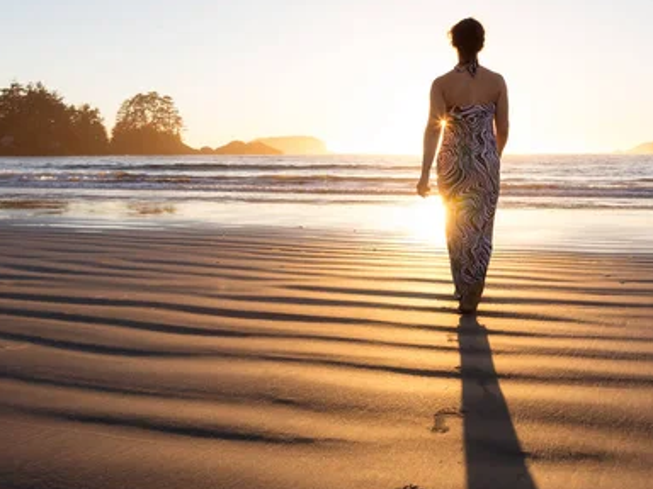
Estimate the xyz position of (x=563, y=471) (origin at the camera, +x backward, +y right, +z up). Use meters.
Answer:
(-2.06, 0.61, -0.59)

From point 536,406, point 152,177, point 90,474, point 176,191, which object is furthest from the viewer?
point 152,177

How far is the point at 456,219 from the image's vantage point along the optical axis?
4.27 m

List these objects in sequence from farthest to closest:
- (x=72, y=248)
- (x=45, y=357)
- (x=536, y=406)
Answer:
(x=72, y=248)
(x=45, y=357)
(x=536, y=406)

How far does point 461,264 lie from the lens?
418 centimetres

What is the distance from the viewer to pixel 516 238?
817 centimetres

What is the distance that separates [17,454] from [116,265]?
145 inches

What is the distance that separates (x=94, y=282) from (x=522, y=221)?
696cm

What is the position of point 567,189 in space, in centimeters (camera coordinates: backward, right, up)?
(-1970, 593, 136)

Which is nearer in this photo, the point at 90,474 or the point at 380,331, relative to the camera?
the point at 90,474

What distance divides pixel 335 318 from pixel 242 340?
0.61 m

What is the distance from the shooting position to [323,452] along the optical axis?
7.10ft

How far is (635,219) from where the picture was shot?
36.7 feet

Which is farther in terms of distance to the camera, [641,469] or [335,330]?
[335,330]

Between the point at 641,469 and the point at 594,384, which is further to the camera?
the point at 594,384

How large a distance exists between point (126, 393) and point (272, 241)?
4.81 metres

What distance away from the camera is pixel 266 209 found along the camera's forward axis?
12.6 metres

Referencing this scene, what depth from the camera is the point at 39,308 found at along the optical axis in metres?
4.11

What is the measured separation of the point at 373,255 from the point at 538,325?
2643 millimetres

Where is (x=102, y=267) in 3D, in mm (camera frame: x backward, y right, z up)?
(-5612, -1597, -164)

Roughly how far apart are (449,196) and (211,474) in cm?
267

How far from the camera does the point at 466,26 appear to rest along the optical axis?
13.3 feet

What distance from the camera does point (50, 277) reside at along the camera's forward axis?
5.10 m
